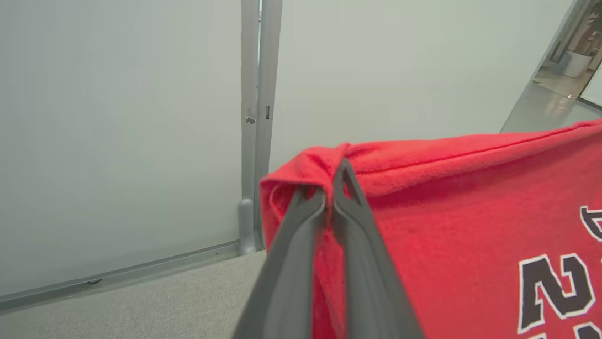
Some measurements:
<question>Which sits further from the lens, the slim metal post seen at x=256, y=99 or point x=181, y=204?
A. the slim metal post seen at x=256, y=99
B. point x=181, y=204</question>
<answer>B.</answer>
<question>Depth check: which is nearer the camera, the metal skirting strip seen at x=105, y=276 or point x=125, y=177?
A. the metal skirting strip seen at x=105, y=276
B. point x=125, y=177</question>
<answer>B.</answer>
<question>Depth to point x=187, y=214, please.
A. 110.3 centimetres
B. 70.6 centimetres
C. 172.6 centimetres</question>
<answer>B.</answer>
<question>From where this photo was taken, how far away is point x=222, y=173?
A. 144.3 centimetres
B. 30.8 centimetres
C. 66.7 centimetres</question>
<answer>C.</answer>
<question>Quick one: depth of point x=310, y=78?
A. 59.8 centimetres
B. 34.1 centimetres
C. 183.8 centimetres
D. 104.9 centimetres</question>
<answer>A.</answer>
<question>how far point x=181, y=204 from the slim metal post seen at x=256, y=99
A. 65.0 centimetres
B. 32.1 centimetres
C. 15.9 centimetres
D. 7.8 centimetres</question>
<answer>B.</answer>
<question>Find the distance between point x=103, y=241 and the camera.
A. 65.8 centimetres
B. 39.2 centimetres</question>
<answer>A.</answer>
